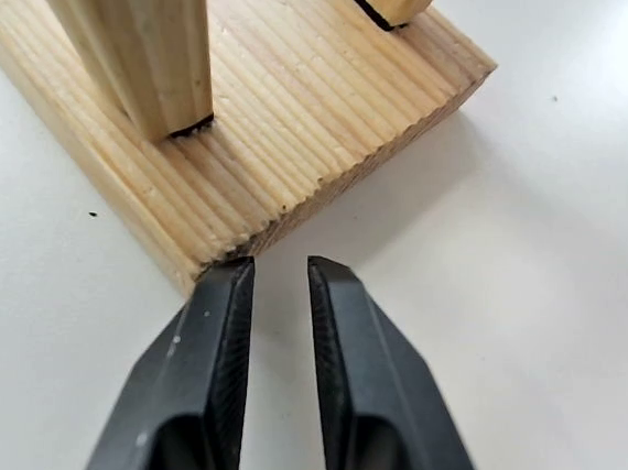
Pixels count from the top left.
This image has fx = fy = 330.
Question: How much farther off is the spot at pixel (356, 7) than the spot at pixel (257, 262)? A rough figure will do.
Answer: About 2 cm further away.

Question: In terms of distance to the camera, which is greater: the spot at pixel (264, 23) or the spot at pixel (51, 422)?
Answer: The spot at pixel (264, 23) is the farther one.

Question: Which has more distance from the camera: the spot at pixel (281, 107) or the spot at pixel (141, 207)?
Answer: I'd go with the spot at pixel (281, 107).

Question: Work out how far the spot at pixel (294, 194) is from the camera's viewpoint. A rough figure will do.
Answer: Its depth is about 9 cm.

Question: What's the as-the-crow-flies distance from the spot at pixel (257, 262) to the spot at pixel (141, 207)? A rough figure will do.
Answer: Straight line: 4 cm.

